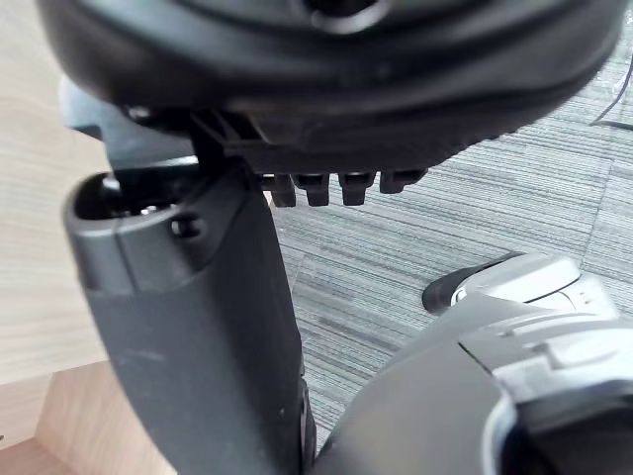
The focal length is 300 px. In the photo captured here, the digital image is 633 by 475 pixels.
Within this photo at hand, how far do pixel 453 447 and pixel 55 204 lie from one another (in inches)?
14.29

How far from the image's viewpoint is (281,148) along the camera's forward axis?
0.065m

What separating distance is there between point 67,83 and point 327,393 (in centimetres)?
64.1

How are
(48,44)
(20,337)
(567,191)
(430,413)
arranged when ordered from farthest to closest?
1. (567,191)
2. (20,337)
3. (430,413)
4. (48,44)

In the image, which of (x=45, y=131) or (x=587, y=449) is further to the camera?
(x=45, y=131)

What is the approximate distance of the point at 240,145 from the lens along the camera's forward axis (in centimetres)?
6.3

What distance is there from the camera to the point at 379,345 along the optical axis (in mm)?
582

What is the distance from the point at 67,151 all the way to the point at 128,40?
1.069 feet

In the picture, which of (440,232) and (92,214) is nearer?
(92,214)

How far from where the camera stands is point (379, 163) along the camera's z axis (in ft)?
0.237

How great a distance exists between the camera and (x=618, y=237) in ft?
1.645

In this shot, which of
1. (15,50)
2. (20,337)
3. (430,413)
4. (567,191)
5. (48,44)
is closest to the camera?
(48,44)

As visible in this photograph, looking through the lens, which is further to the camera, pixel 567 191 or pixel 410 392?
pixel 567 191

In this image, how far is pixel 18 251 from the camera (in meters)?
0.259

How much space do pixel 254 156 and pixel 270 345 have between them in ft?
0.141

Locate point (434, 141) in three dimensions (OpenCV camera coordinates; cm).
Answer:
(2.3, -2.0, 6.1)

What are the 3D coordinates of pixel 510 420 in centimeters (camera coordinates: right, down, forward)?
(3.4, 3.3, 5.4)

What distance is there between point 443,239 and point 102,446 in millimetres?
830

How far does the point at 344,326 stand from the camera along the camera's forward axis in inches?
23.85

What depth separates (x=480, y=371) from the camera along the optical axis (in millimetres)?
69

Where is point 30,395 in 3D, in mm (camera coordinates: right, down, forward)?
(-661, 350, 656)

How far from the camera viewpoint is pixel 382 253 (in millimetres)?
606

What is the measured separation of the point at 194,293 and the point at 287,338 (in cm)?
3.1
